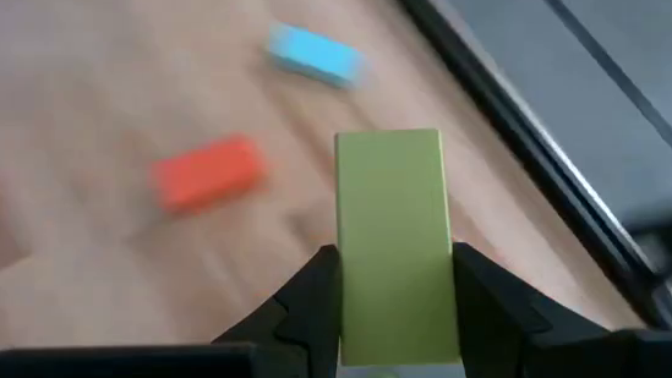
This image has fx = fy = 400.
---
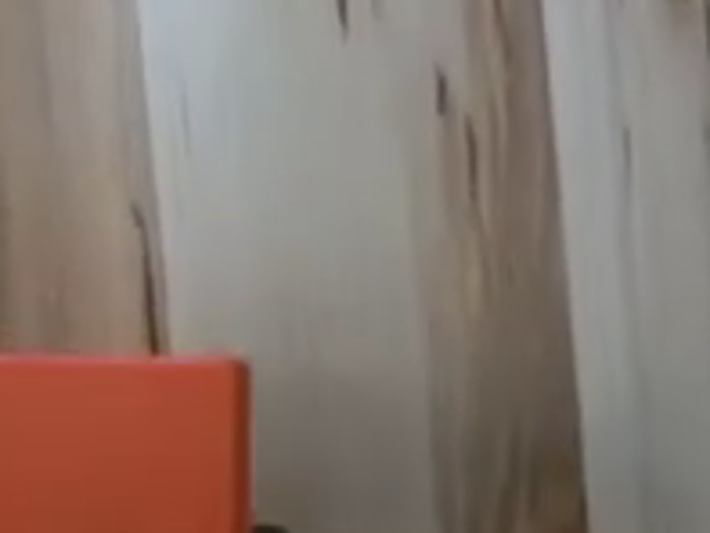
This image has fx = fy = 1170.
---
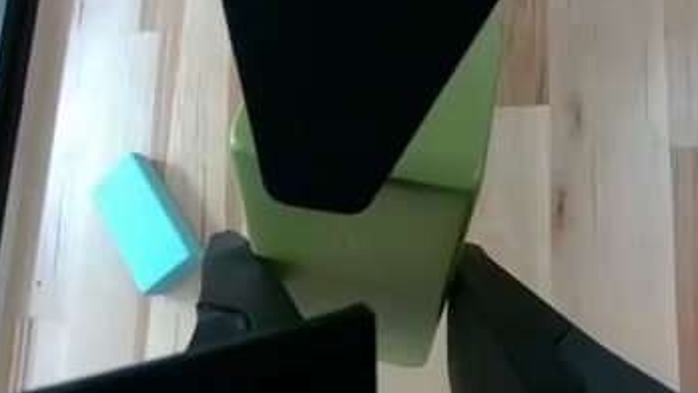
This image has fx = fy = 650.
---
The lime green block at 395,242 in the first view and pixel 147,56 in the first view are 277 mm apart.
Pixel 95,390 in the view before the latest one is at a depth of 90 mm.
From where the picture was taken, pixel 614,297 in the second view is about 133 mm away.
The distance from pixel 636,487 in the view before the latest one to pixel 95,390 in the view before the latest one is 66 mm.
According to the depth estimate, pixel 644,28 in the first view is 1724 mm from the camera.
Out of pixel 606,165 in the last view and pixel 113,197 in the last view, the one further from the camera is pixel 113,197 in the last view.
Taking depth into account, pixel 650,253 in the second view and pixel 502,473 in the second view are 28 mm apart.
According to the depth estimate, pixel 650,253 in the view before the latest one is 134 mm from the camera.
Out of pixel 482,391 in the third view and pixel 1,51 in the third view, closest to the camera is pixel 482,391 in the third view.
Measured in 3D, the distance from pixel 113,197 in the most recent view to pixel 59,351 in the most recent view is 79 mm.
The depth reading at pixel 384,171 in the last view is 66 mm.
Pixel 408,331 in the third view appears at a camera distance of 101 mm.
